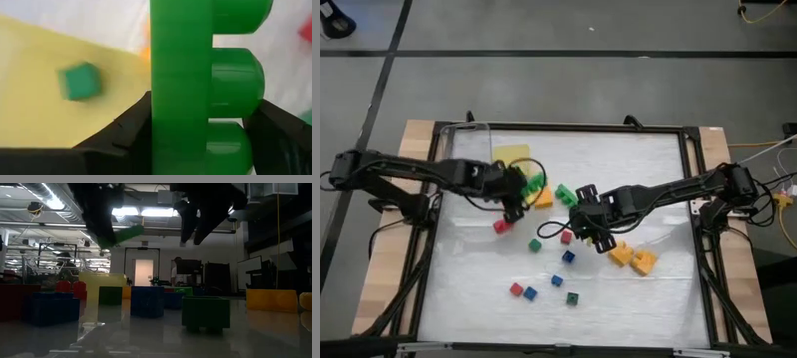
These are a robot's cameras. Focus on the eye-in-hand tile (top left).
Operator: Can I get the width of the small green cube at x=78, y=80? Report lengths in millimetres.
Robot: 40 mm
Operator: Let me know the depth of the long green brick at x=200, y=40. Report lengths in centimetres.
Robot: 7 cm
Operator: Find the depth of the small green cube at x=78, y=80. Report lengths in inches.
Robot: 9 in
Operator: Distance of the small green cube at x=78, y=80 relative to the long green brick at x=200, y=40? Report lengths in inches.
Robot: 8 in
